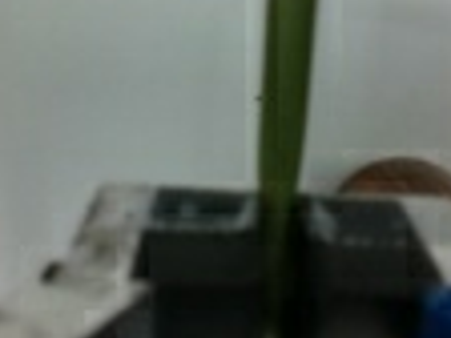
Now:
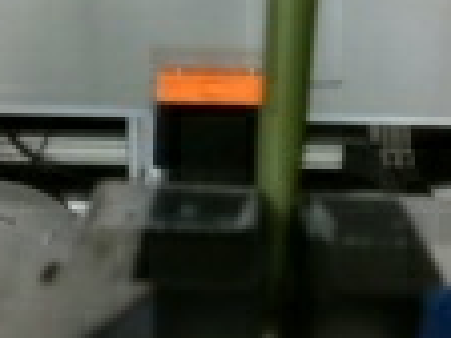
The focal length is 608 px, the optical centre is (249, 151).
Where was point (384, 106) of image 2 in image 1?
out of view
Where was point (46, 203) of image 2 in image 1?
out of view
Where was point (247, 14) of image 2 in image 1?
out of view
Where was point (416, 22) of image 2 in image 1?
out of view
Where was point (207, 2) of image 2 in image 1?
out of view
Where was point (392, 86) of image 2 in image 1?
out of view
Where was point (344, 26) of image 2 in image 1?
out of view
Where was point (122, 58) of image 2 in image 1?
out of view
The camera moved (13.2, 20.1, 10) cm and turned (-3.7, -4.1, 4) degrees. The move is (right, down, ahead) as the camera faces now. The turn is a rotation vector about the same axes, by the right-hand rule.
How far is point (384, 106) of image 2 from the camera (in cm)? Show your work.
In image 1: out of view, so can't triangulate
Estimated depth: about 31.5 cm
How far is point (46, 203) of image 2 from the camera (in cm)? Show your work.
In image 1: out of view, so can't triangulate
Estimated depth: about 42.7 cm
